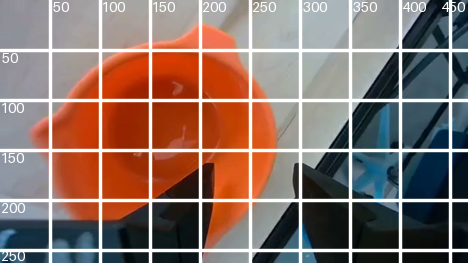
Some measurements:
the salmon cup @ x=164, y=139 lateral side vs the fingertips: left
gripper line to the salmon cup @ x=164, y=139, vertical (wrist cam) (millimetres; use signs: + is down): -6
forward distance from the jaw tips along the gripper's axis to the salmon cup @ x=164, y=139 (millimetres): 31
